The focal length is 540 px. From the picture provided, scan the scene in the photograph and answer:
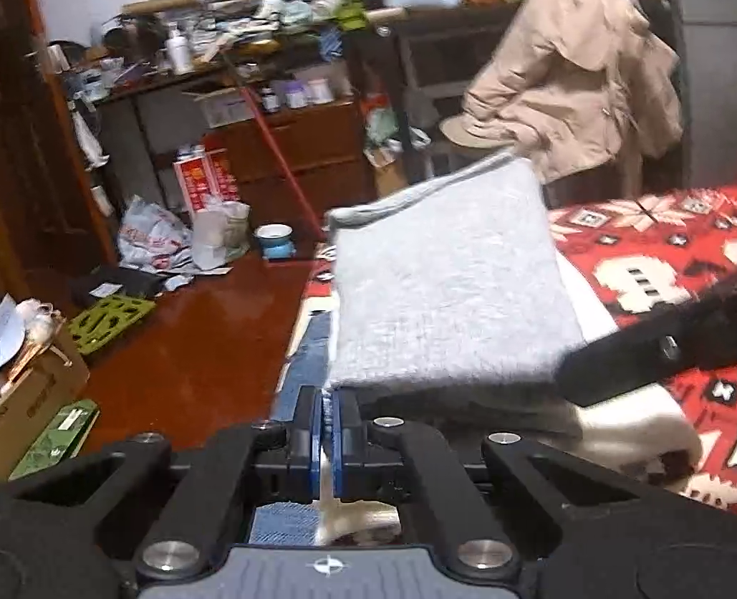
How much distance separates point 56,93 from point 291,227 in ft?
3.45

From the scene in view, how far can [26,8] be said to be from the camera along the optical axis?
1472 mm

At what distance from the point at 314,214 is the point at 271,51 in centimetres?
60.6

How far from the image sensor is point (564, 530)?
0.07m

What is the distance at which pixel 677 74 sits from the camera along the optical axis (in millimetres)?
1435

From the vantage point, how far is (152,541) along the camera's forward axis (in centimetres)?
6.0

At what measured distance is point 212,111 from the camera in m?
1.82

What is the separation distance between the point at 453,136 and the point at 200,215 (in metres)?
1.11

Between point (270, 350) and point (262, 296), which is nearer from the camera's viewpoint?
point (270, 350)

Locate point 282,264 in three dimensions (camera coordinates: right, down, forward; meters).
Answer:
(-0.303, -0.122, 1.872)

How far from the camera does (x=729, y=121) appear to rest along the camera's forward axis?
1428 mm

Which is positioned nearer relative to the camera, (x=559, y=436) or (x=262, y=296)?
(x=559, y=436)

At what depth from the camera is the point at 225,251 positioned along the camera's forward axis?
76.56 inches

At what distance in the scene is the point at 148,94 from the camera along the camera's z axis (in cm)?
203.2

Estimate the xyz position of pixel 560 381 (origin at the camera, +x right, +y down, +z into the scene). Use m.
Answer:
(0.065, 0.028, 0.171)

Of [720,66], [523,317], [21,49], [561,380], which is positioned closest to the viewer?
[561,380]

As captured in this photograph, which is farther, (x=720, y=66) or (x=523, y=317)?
(x=720, y=66)

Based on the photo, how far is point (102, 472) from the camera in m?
0.08

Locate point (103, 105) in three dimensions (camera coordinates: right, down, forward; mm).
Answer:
(-1067, -782, 1871)

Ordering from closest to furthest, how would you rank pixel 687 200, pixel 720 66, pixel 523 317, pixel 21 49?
pixel 523 317
pixel 687 200
pixel 720 66
pixel 21 49

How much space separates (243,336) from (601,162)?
1.04 m

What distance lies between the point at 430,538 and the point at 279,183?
188.0cm

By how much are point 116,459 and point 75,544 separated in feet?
0.08
